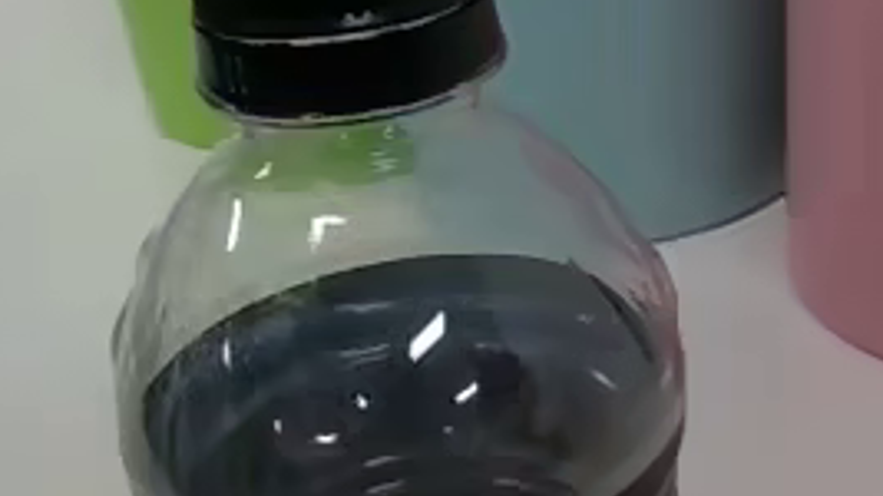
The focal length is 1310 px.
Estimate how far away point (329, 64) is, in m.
0.12
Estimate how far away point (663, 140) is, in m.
0.41
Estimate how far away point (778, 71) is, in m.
0.41
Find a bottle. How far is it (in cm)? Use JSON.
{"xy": [405, 444], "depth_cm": 13.4}
